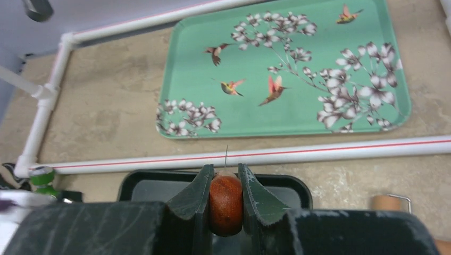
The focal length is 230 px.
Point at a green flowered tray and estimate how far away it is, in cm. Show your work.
Pixel: (287, 74)
Opposite edges: (164, 71), (401, 63)
Size in the image = sqrt((401 - 164)^2 + (71 - 63)^2) = 237 px
True size: about 45.3 cm
Depth = focal length * true size / size in the image = 230 * 45.3 / 237 = 44.0 cm
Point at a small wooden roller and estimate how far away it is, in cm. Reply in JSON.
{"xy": [391, 202], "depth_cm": 30.5}
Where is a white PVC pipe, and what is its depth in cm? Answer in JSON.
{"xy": [319, 151], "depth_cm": 35.4}
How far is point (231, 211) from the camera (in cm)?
10.7
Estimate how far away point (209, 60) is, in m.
0.504
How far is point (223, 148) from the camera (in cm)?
42.7
